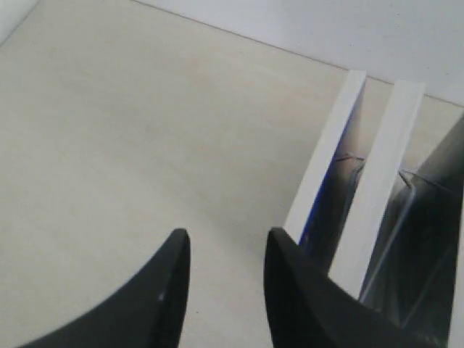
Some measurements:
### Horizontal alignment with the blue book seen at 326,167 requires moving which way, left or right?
In the photo, the blue book seen at 326,167 is found to the right of the gripper.

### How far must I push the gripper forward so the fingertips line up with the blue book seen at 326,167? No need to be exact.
Measured along the approach axis, the fingertips are short of the blue book seen at 326,167 by 10 cm.

